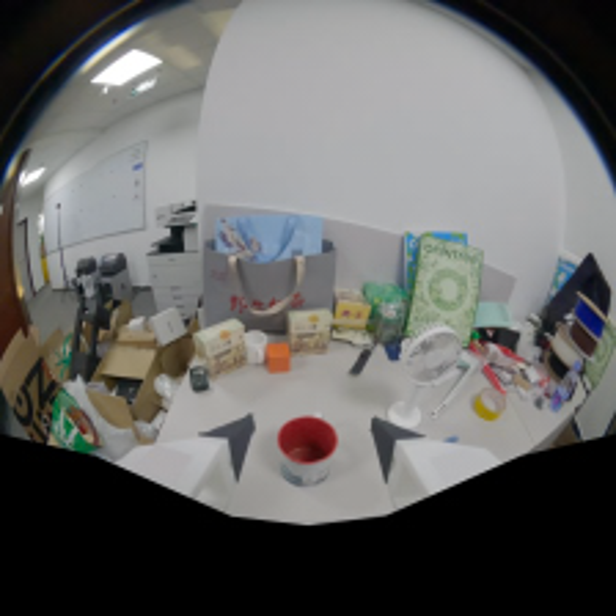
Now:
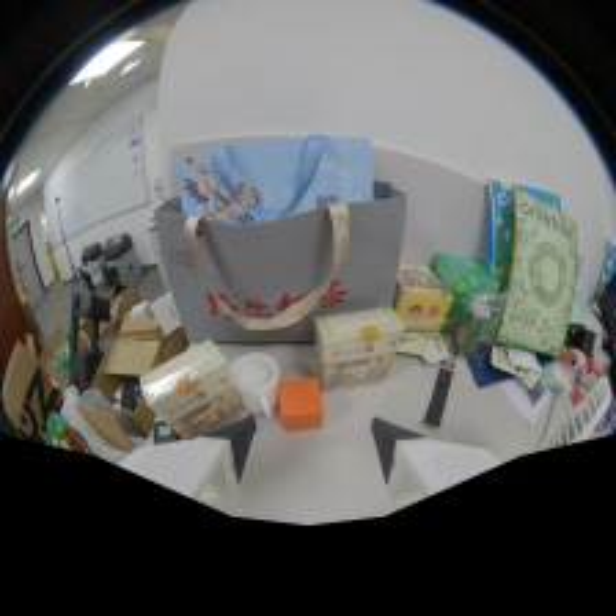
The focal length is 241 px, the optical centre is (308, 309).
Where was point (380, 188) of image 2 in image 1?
[326, 244]
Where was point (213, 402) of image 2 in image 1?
[233, 349]
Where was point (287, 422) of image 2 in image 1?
[271, 365]
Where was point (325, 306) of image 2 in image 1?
[293, 307]
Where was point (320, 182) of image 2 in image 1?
[294, 242]
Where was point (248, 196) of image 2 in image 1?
[255, 246]
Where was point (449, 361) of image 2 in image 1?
[370, 345]
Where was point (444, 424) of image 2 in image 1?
[362, 375]
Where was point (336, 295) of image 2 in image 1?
[298, 302]
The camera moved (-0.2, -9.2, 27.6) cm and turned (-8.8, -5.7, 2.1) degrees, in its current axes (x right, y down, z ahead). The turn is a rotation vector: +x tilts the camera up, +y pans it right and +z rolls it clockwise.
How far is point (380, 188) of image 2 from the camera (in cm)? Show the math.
Same point in image 1: (326, 244)
Lens distortion: too large to triangulate
Depth ≈ 31.2 cm
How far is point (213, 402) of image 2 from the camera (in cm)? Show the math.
Same point in image 1: (233, 349)
Lens distortion: too large to triangulate
Depth ≈ 24.5 cm
